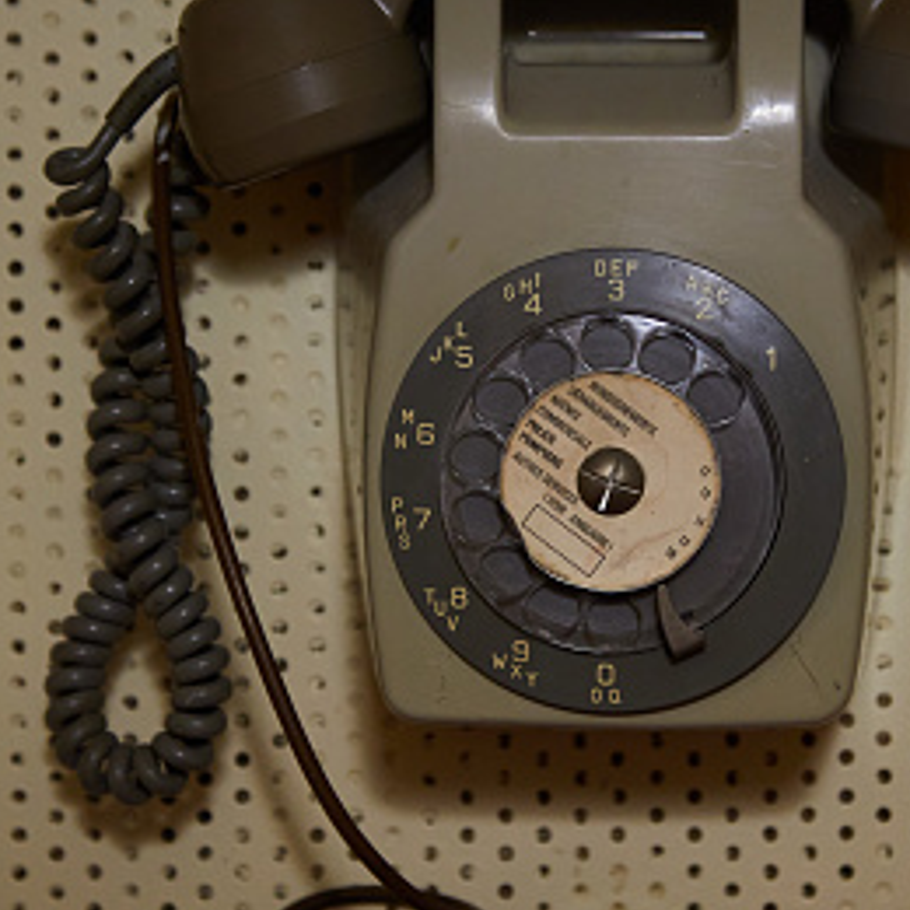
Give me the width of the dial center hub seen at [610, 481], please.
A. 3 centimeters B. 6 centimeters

B. 6 centimeters

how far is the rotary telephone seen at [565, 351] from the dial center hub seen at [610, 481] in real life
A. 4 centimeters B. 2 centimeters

A. 4 centimeters

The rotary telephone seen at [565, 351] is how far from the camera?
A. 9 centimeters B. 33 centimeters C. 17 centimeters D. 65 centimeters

D. 65 centimeters

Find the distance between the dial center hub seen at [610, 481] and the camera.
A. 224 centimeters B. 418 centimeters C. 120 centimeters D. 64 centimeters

D. 64 centimeters

